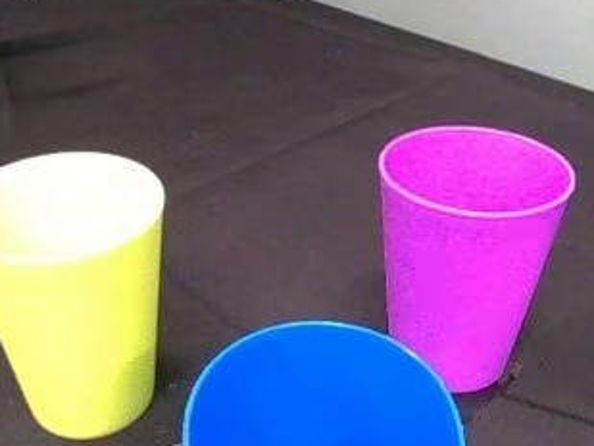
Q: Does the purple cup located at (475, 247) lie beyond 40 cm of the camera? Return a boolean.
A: false
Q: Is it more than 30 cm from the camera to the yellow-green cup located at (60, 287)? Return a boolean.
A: false
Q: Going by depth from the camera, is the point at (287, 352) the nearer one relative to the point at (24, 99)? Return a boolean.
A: true
